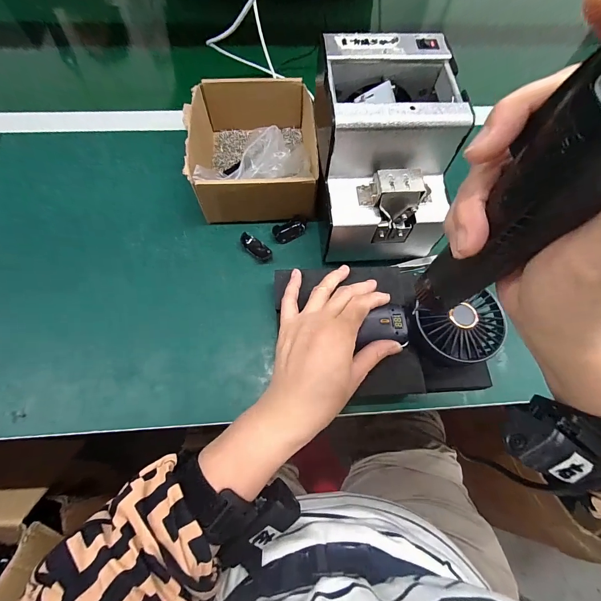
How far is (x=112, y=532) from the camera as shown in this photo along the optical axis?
236 millimetres

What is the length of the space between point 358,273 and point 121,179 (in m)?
0.351

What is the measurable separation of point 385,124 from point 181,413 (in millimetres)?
333

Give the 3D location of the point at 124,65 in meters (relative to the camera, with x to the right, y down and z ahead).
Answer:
(-0.679, -0.903, 1.249)

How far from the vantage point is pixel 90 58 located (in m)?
1.134

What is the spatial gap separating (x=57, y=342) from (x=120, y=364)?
75 mm

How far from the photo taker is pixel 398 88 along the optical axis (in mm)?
343

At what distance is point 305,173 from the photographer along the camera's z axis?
39.2 centimetres

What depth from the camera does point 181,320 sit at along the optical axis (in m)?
0.364

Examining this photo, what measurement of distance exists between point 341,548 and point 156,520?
171 millimetres

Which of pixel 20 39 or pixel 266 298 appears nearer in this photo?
pixel 266 298

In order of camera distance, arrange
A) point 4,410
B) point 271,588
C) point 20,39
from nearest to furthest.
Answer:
point 271,588 → point 4,410 → point 20,39

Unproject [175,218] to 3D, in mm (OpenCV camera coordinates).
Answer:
(-162, -107, 423)

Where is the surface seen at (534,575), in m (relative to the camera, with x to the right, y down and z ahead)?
(0.667, 0.785, 0.928)

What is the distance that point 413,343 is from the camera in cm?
33.5

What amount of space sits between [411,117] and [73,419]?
429mm

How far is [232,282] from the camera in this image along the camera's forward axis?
385 millimetres

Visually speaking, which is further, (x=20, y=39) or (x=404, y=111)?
(x=20, y=39)

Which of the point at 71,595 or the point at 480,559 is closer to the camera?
the point at 71,595

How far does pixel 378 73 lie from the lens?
33.0cm

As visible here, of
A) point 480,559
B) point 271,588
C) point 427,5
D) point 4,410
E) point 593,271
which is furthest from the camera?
point 427,5

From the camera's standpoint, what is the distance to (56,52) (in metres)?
1.040

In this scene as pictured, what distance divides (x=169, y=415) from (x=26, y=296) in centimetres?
22.2
